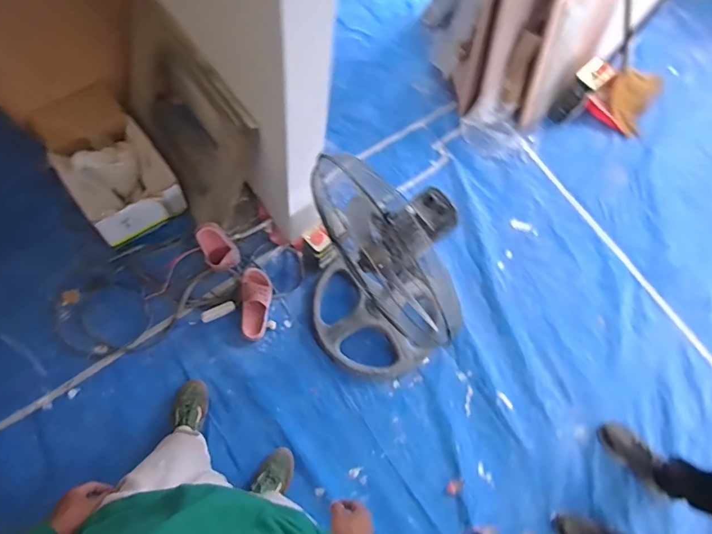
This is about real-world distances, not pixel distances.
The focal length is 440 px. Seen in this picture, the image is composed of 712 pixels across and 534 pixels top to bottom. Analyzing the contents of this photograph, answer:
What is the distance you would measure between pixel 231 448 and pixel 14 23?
1.60 metres

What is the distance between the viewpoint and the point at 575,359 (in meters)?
1.73

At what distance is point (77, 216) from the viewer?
1.64 meters

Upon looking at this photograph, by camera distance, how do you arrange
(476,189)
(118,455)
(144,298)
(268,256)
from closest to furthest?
(118,455) < (144,298) < (268,256) < (476,189)

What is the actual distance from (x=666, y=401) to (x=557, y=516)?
0.61 meters

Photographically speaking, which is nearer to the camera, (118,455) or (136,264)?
(118,455)

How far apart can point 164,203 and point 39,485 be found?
37.56 inches

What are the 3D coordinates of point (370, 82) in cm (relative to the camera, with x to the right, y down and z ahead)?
(6.1, -84.5, 202.7)

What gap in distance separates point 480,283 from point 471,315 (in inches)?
5.16

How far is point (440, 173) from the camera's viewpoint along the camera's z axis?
6.241ft

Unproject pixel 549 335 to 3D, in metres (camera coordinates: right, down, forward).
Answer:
(0.756, 0.269, 1.777)

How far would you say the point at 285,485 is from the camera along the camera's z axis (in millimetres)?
1360

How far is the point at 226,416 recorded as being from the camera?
1.49 metres

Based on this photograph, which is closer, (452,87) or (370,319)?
(370,319)

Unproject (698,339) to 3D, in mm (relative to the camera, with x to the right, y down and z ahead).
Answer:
(1295, 277, 1745)

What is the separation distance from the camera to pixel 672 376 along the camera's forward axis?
1.72 m

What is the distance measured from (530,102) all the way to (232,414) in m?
1.76

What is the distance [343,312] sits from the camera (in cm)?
158.9

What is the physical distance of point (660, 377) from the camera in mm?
1715

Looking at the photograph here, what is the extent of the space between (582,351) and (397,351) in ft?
2.44

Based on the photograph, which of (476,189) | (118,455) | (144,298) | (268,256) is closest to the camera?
(118,455)

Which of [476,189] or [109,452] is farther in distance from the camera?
[476,189]

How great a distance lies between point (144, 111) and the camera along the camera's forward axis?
1.61 m
